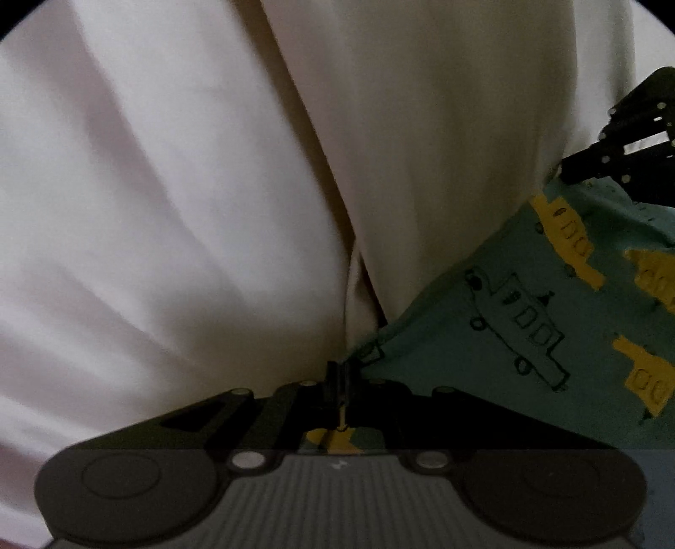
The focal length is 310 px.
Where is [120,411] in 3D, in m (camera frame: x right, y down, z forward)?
(-0.111, 0.063, 0.119)

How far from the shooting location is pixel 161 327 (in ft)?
0.379

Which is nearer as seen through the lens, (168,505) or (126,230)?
(168,505)

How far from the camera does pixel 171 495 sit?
42 millimetres

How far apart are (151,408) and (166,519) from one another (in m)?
0.115

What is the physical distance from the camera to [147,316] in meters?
0.110

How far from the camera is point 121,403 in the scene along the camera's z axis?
0.118 metres

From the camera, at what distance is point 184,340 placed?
12.3 cm

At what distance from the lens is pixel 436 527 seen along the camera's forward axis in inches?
1.50

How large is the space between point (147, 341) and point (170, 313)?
18 millimetres

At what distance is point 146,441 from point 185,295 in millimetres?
69

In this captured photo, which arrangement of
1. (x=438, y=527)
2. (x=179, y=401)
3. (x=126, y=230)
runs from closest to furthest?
(x=438, y=527)
(x=126, y=230)
(x=179, y=401)

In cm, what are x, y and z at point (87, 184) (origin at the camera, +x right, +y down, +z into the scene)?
(-8.7, -3.5, 7.7)

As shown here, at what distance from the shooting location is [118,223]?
9.0cm

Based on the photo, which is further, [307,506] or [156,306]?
[156,306]

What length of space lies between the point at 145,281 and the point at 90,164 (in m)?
0.050

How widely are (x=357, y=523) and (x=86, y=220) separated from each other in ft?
0.392

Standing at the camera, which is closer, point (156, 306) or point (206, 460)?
point (206, 460)

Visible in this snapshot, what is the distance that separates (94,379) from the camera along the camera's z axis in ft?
0.349

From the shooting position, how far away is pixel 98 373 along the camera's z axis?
0.107 meters

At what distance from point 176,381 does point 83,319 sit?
0.176 ft

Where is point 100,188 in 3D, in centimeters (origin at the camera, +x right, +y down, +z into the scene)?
(-8.3, -3.4, 8.0)

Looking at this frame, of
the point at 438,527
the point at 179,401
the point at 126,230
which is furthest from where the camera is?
the point at 179,401
